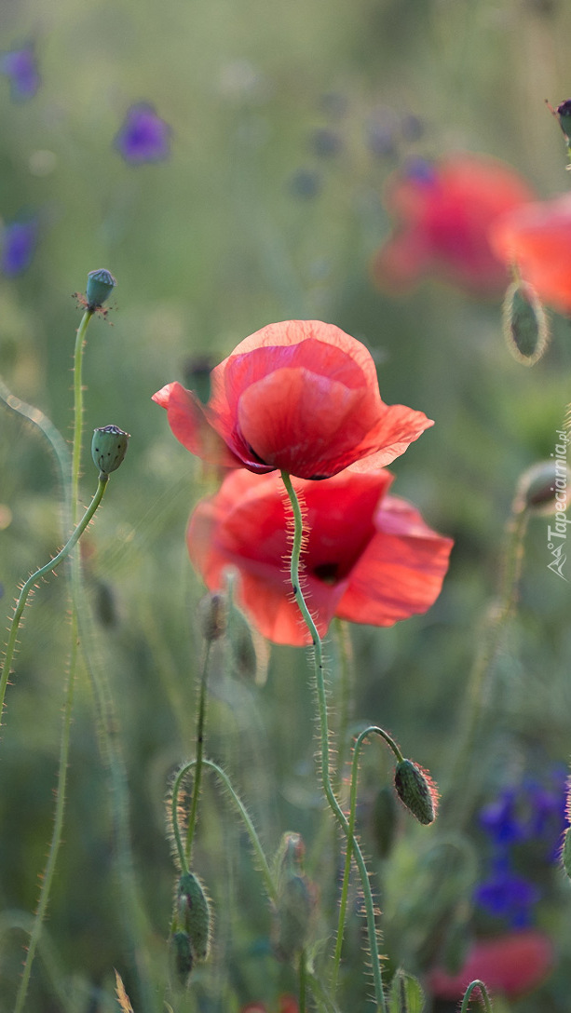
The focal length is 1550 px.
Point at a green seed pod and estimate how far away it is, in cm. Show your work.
Location: (194, 913)
Opposite edges: (186, 872), (203, 959)
Size in pixels = √((203 − 186)² + (959 − 872)²) = 89 px
Actual size ≈ 1.9 cm
Depth = focal length × actual size ÷ size in pixels = 1550 × 1.9 ÷ 89 = 33.1 cm
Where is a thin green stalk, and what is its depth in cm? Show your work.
Location: (486, 669)
Opposite edges: (443, 828), (520, 499)
Size in pixels = √((520 − 443)² + (828 − 499)²) = 338 px
Actual size ≈ 9.0 cm
Depth = focal length × actual size ÷ size in pixels = 1550 × 9.0 ÷ 338 = 41.3 cm
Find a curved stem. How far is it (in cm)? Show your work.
Location: (352, 839)
Opposite edges: (333, 992), (373, 725)
Size in pixels = √((373 − 333)² + (992 − 725)²) = 270 px
Actual size ≈ 5.7 cm
Depth = focal length × actual size ÷ size in pixels = 1550 × 5.7 ÷ 270 = 32.7 cm
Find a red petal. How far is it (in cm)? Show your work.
Location: (396, 568)
Opposite edges: (368, 622), (421, 518)
Size in pixels = √((421 − 368)² + (622 − 518)²) = 117 px
Actual size ≈ 2.9 cm
Depth = focal length × actual size ÷ size in pixels = 1550 × 2.9 ÷ 117 = 38.4 cm
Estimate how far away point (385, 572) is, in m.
0.383
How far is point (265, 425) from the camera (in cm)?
33.6
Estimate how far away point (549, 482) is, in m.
0.398
